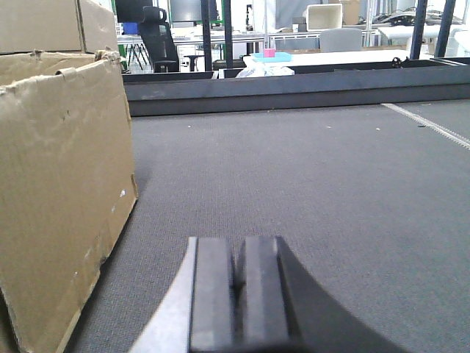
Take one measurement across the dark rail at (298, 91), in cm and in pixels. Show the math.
Actual span ≈ 8.4 cm
Edge pixels: (297, 75), (299, 107)
Apparent span = √((299 − 297)² + (107 − 75)²) = 32 px
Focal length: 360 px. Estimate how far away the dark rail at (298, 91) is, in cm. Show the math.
Depth = focal length × actual span / apparent span = 360 × 8.4 / 32 = 94.5 cm
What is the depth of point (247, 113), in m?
0.925
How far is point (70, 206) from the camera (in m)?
0.296
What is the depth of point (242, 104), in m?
0.950
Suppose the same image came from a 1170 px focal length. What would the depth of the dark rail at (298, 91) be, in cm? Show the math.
Depth = focal length × actual span / apparent span = 1170 × 8.4 / 32 = 307.1 cm
